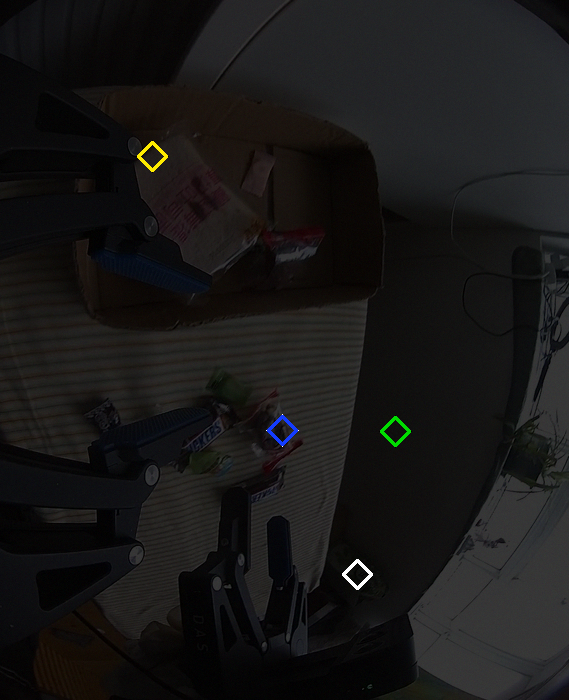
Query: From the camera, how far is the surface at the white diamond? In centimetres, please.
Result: 73.0 cm
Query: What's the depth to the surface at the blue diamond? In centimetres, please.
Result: 27.2 cm
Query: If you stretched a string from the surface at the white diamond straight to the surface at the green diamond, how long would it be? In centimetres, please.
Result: 56.4 cm
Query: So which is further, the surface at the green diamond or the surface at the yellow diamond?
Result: the surface at the green diamond
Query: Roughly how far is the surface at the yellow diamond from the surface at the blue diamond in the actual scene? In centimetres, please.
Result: 26.1 cm
